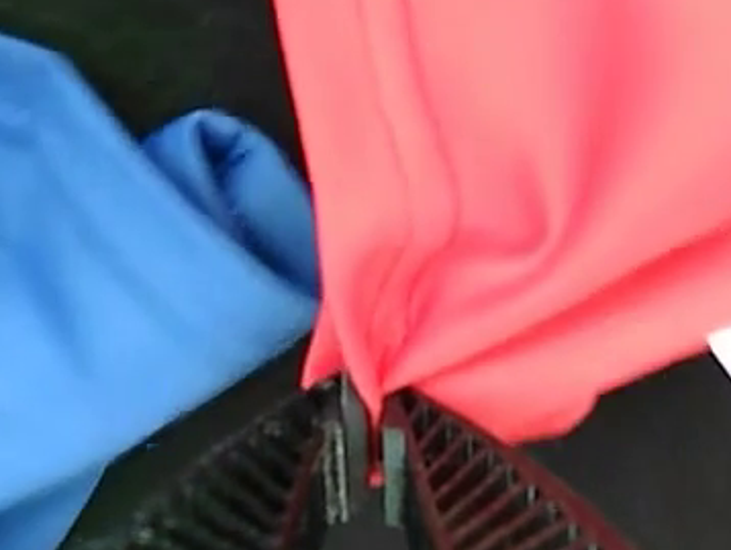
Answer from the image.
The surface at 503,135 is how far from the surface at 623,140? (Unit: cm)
1.9 cm.
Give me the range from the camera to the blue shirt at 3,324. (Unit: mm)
164 mm.
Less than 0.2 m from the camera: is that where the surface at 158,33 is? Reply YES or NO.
YES.
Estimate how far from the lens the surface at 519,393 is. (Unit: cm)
15.0 cm.
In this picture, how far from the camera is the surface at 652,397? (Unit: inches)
7.0 in.
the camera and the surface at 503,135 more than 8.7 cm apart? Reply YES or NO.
YES.
